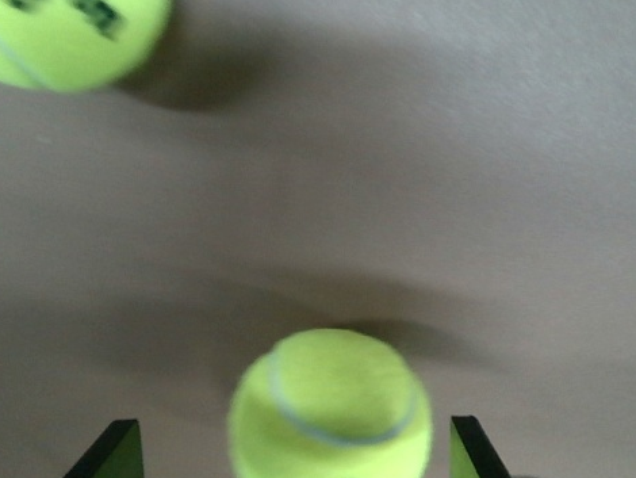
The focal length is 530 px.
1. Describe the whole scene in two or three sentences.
Two yellow-green tennis balls rest on a plain greyish surface, one near the bottom centre and the other cut off at the top left corner. The tips of two dark gripper fingers with green inner faces show at the bottom, on either side of the nearer ball. Soft shadows fall across the surface.
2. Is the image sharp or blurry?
Somewhat blurry
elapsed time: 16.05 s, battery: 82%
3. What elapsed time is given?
16.05 s
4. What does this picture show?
It shows a gripper's view of a plain greyish surface with a tennis ball between its fingertips and another partly visible in a corner.
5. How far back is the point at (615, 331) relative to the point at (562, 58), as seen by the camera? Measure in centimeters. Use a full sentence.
Compared with the point at (562, 58), the point at (615, 331) is farther from the lens by 2.8cm.
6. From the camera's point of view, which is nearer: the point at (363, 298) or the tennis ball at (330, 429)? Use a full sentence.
For the point at (363, 298) versus the tennis ball at (330, 429), closer to the camera is the tennis ball at (330, 429).
